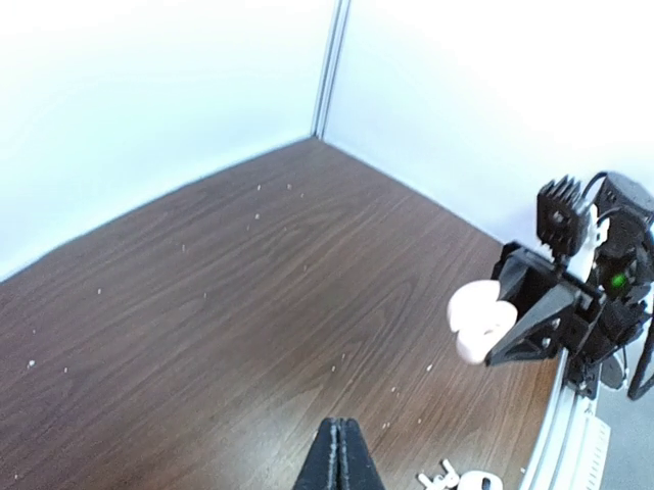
- Could you estimate how far the held case at (474, 320) is from the camera?
- 213 mm.
- Quick one: the spot at (518, 90) nearer the lens than the spot at (497, 321)? True or false?
- False.
- Looking at this photo, is the spot at (572, 173) farther from the camera than the spot at (529, 439)? True or false?
- True.
- What depth would a depth sensor at the camera report for the spot at (496, 129)?
- 607 mm.
- At what distance from the camera does the spot at (248, 390) appear?
- 351 mm.
- More than 200 mm between the camera and the spot at (179, 258)? True or false?
- True.
- Can you estimate how far the spot at (529, 439) is from the held case at (474, 320)?
- 285 mm.
